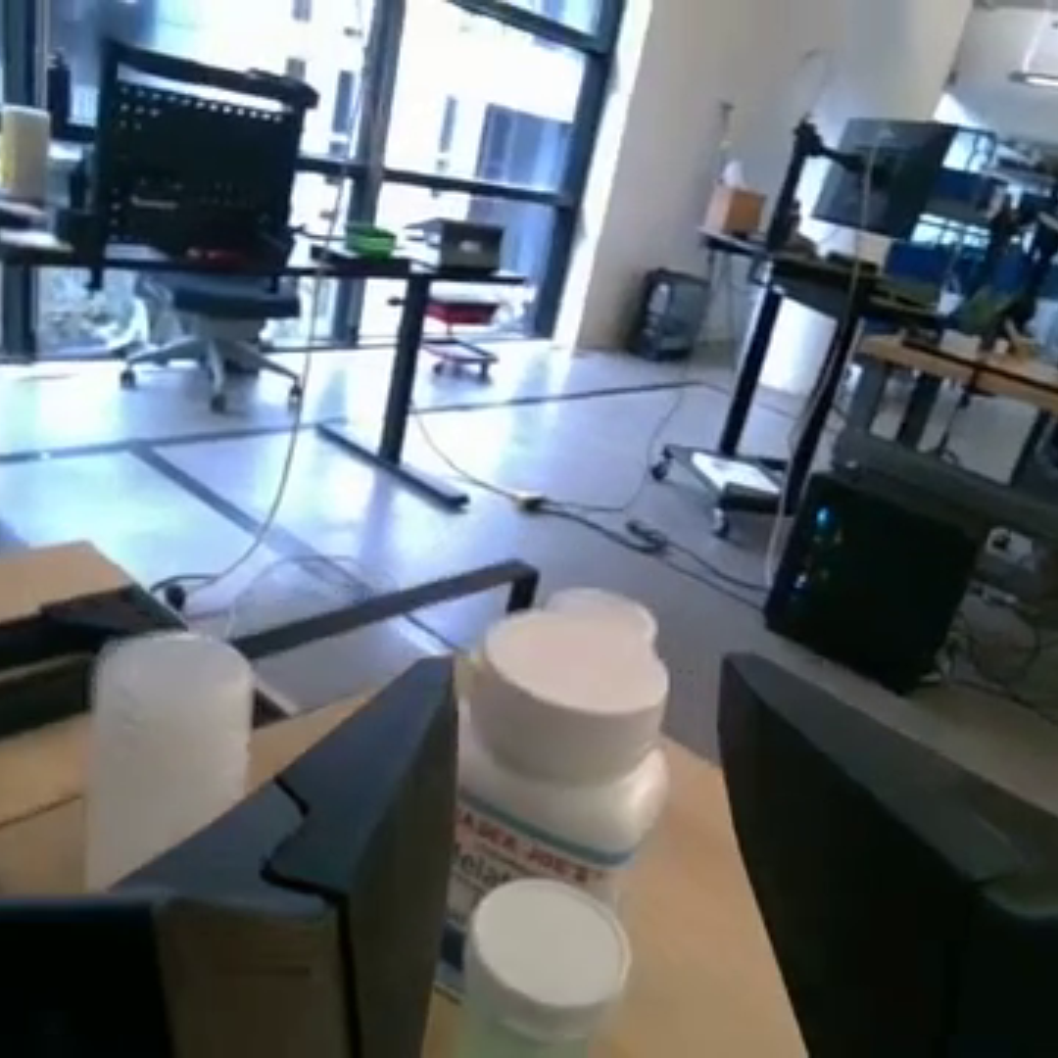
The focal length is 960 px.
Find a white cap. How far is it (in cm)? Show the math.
Pixel: (548, 944)
Edge pixels: (471, 922), (618, 996)
Apparent span = √((618 − 471)² + (996 − 922)²) = 165 px
Real span ≈ 2.6 cm
Depth = focal length × real span ÷ apparent span = 960 × 2.6 ÷ 165 = 15.1 cm
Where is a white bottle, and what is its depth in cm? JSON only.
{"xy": [562, 792], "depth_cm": 18.7}
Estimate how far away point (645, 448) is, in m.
4.177
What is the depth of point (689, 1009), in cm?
22.0
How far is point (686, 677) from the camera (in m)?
2.442
